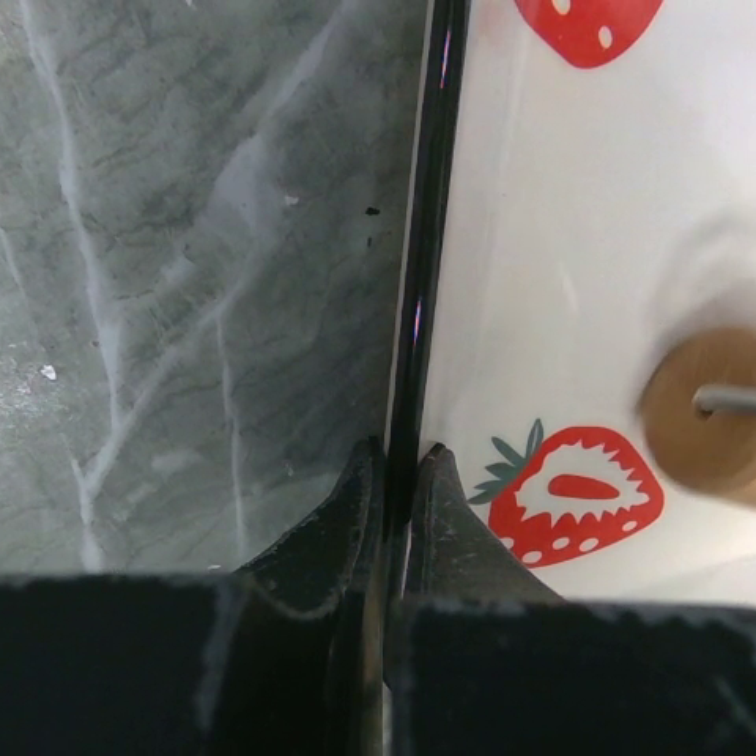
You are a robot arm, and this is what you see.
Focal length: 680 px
1. Is the plate at pixel (561, 237) within a radius of 3 cm around the gripper fingertips?
No.
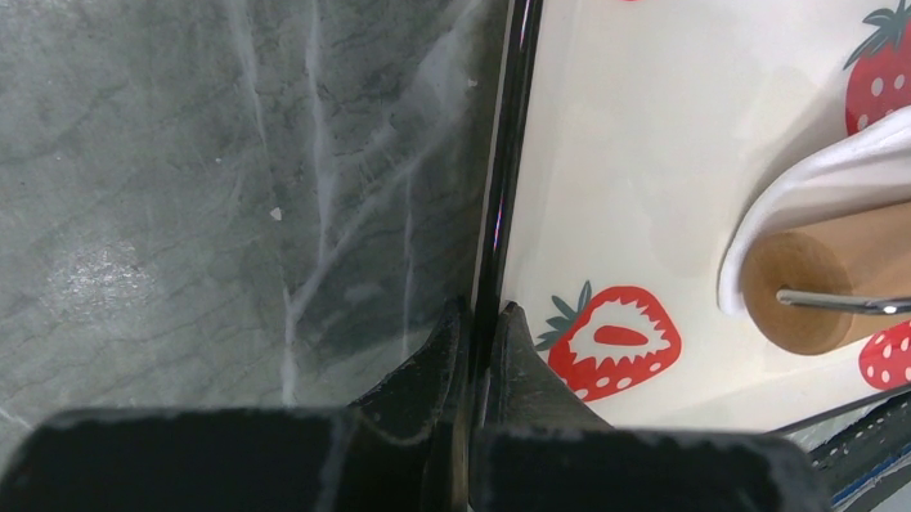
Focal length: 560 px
2. Is the roller at pixel (883, 268) within a radius of 20 cm around the gripper fingertips?
Yes.
